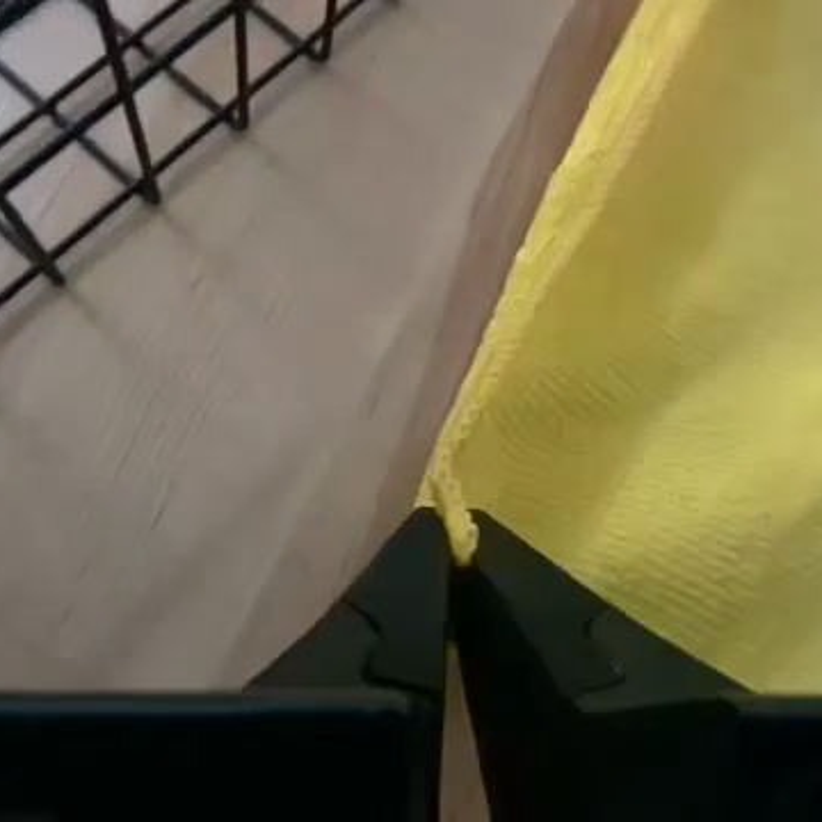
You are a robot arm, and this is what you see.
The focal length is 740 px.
How far must the jaws travel forward to reach the level of the yellow towel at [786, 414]? Roughly is fine. Answer in a sentence.
To be level with the yellow towel, the gripper must still advance 3 cm.
What two moves in the plane at right angles to the fingers would put the TCP in line with the yellow towel? Roughly is fine. Answer in a sentence.
To line the gripper up with the yellow towel, it should move 6 cm right and 1 cm up.
